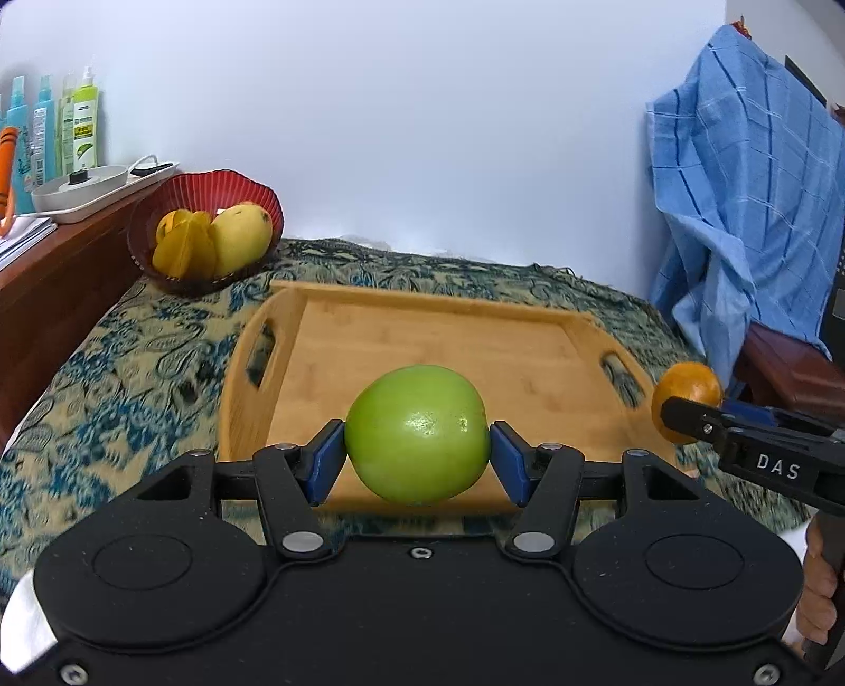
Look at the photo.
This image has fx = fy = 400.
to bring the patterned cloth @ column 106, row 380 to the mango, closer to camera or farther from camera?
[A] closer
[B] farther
[B] farther
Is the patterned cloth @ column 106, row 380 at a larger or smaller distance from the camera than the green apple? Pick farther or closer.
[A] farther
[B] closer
[A] farther
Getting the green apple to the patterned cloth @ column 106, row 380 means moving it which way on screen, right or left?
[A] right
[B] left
[B] left
